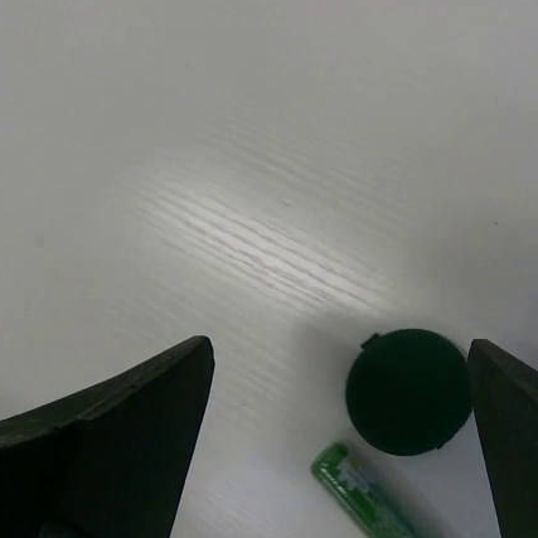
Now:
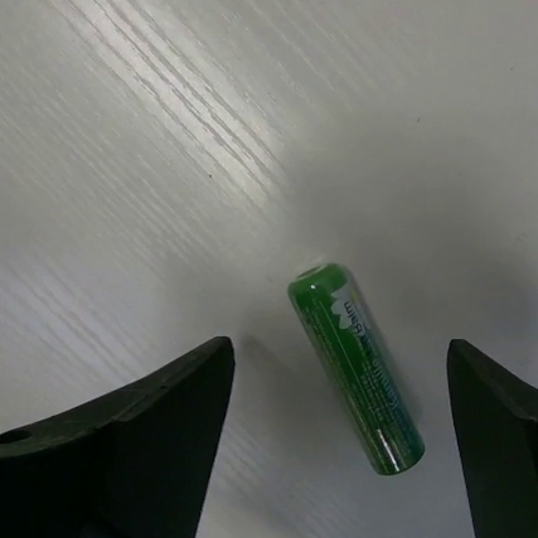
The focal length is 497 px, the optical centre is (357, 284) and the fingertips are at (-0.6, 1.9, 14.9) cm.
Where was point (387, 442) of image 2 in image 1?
out of view
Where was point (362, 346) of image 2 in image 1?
[370, 499]
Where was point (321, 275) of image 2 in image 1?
[329, 453]
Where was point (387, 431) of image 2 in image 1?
out of view
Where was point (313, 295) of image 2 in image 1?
[324, 470]
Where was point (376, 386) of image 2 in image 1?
[389, 526]
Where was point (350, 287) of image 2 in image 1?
[352, 457]
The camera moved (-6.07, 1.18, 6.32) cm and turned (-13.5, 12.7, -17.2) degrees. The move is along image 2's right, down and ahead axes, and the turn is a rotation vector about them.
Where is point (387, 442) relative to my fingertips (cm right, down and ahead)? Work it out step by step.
Same point in image 1: out of view, so can't triangulate
Depth: about 15.2 cm
Right of the camera = (x - centre x) * depth / focal length = (387 - 357) * 15.2 / 497 = 0.9 cm
Down from the camera = (y - centre y) * depth / focal length = (442 - 284) * 15.2 / 497 = 4.8 cm
From the fingertips = (right, down, depth) - fingertips = (0.9, 4.8, 15.2) - (-0.6, 1.9, 14.9) = (1.5, 2.9, 0.3) cm
Between the fingers? no
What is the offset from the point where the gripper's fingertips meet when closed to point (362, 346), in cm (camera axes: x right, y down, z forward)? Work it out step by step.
Same point in image 1: (370, 499)
Lens distortion: small
Corrected for the turn = (370, 499) rotated by (13.5, -12.7, 17.2) degrees = (217, 355)
Parallax in x = 217 - 362 = -145 px
Pixels from centre = 217 - 357 = -140 px
Depth = (focal length * move right - pixels from centre * move ahead) / parallax = (497 * (-6.07) - (-140) * 6.32) / (-145) = (-3016.79 - (-884.8)) / (-145) = -2131.99 / (-145) = 14.7 cm
Right of the camera = (x - centre x) * depth / focal length = (362 - 357) * 14.7 / 497 = 0.1 cm
Down from the camera = (y - centre y) * depth / focal length = (346 - 284) * 14.7 / 497 = 1.8 cm
From the fingertips = (right, down, depth) - fingertips = (0.1, 1.8, 14.7) - (-0.6, 1.9, 14.9) = (0.7, -0.1, -0.2) cm
Between the fingers? yes
